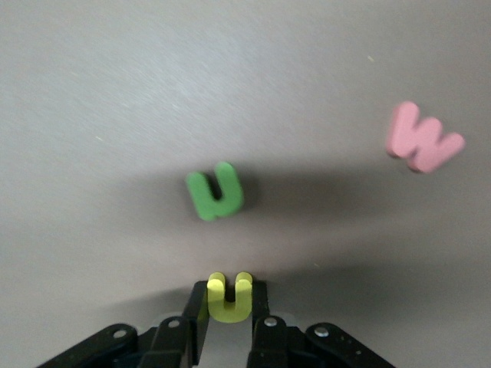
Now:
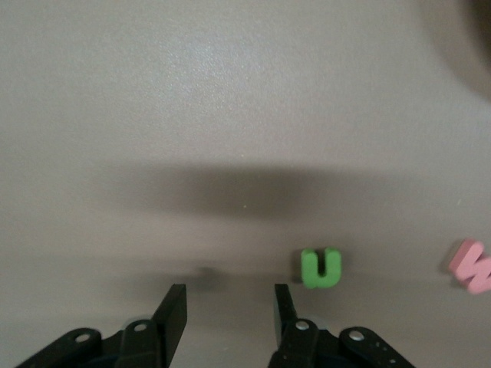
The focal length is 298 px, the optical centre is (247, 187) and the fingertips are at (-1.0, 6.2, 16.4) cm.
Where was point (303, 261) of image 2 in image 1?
[191, 188]
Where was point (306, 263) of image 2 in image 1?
[194, 189]
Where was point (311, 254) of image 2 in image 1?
[195, 176]
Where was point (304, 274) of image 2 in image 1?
[196, 204]
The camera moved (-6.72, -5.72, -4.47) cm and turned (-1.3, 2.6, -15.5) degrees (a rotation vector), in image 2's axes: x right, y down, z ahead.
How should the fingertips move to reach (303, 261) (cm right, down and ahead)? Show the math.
Same point in image 1: (191, 188)
Lens distortion: small
With the camera's turn undone = (191, 188) rotated by (1.3, -2.6, 15.5) degrees = (180, 164)
Shift in x = 180 - 303 = -123 px
Pixels from centre = 180 - 247 = -67 px
Depth = (focal length * move right - pixels from centre * move ahead) / shift = (298 * (-6.72) - (-67) * (-4.47)) / (-123) = (-2002.56 - 299.49) / (-123) = -2302.05 / (-123) = 18.7 cm
Right of the camera = (x - centre x) * depth / focal length = (303 - 247) * 18.7 / 298 = 3.5 cm
Down from the camera = (y - centre y) * depth / focal length = (261 - 187) * 18.7 / 298 = 4.6 cm
From the fingertips = (right, down, depth) - fingertips = (3.5, 4.6, 18.7) - (-1.0, 6.2, 16.4) = (4.5, -1.6, 2.3) cm
Between the fingers? no
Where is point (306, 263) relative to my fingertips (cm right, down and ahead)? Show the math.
Same point in image 1: (194, 189)
Lens distortion: small
With the camera's turn undone = (194, 189) rotated by (1.3, -2.6, 15.5) degrees = (182, 166)
Shift in x = 182 - 306 = -124 px
Pixels from centre = 182 - 247 = -65 px
Depth = (focal length * move right - pixels from centre * move ahead) / shift = (298 * (-6.72) - (-65) * (-4.47)) / (-124) = (-2002.56 - 290.55) / (-124) = -2293.11 / (-124) = 18.5 cm
Right of the camera = (x - centre x) * depth / focal length = (306 - 247) * 18.5 / 298 = 3.7 cm
Down from the camera = (y - centre y) * depth / focal length = (263 - 187) * 18.5 / 298 = 4.7 cm
From the fingertips = (right, down, depth) - fingertips = (3.7, 4.7, 18.5) - (-1.0, 6.2, 16.4) = (4.7, -1.5, 2.1) cm
Between the fingers? no
